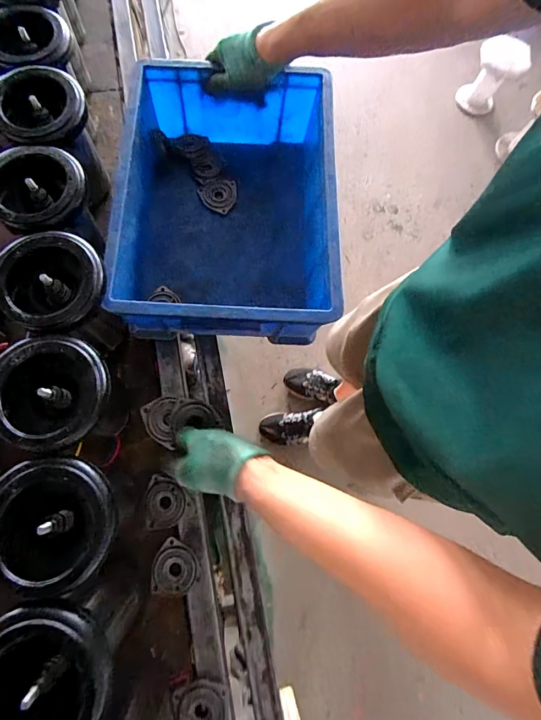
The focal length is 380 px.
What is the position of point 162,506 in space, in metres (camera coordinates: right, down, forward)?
(-0.151, 0.197, 0.526)

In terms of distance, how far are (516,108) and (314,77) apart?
171.4 cm

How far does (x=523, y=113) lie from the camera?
1.71 metres

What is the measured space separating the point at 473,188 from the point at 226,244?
1477 millimetres

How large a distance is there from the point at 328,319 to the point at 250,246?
0.751ft

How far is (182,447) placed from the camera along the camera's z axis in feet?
1.48

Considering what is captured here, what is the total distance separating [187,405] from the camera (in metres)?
0.49

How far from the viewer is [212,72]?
521 millimetres

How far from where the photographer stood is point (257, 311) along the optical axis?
45.2cm

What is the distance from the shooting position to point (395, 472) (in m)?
0.55

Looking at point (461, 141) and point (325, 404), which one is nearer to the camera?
point (325, 404)

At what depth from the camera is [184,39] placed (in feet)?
4.98

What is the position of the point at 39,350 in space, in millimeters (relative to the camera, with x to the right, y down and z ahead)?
(-244, -11, 378)

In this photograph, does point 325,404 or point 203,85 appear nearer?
point 203,85

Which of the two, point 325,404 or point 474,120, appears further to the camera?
point 474,120

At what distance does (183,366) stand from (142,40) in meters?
1.50

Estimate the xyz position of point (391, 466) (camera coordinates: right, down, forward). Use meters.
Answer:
(0.163, 0.143, 0.555)

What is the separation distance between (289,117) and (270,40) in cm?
13.6

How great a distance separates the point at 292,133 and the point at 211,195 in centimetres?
17.9

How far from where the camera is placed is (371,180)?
1.62 meters

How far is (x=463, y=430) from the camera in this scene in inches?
12.26

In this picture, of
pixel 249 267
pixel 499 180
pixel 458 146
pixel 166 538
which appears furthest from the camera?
pixel 458 146

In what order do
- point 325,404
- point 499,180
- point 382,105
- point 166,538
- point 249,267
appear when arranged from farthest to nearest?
point 382,105
point 325,404
point 249,267
point 166,538
point 499,180
